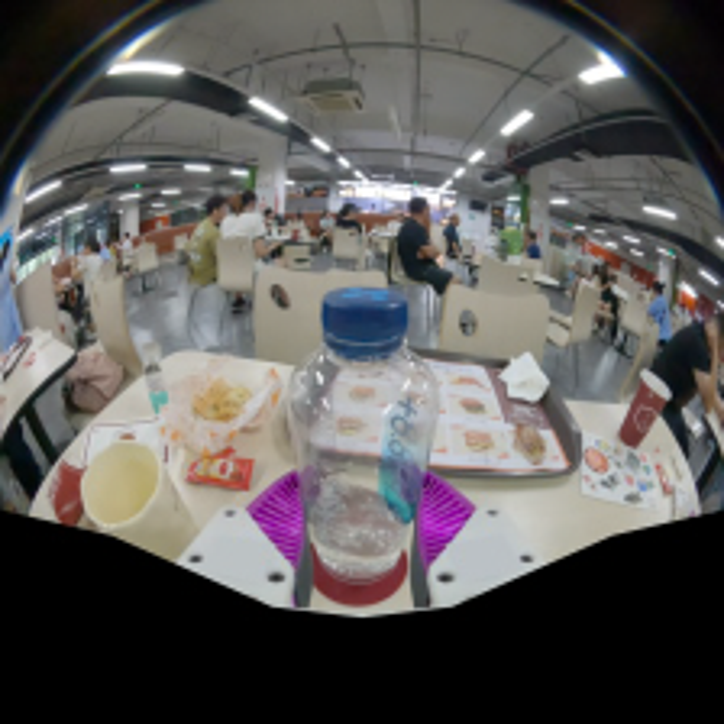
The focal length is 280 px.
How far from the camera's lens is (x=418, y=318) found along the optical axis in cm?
291.3

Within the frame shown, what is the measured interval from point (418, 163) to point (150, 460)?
26.264 feet

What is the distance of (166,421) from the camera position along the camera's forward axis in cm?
25.3

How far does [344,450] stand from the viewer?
0.273 feet

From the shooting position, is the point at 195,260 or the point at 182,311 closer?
the point at 195,260

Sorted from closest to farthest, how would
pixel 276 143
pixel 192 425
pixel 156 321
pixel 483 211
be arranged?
pixel 192 425
pixel 156 321
pixel 276 143
pixel 483 211

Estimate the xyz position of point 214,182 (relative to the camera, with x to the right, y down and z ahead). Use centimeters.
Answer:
(-391.9, -468.4, 551.8)

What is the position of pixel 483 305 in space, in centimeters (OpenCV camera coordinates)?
(28.5, -13.1, 62.4)

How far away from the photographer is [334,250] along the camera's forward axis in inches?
130.16

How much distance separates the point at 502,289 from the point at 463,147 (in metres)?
5.904

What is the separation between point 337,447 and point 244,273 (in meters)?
2.098

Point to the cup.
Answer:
(124, 486)

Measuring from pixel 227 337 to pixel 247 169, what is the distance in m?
5.962

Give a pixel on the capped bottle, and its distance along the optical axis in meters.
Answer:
(360,437), 0.082 meters

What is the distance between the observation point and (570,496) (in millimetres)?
250

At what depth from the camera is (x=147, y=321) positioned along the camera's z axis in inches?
104.30

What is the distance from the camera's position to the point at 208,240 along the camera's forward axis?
6.406 ft

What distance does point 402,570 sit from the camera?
7.64 inches

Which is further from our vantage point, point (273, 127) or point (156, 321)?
point (273, 127)
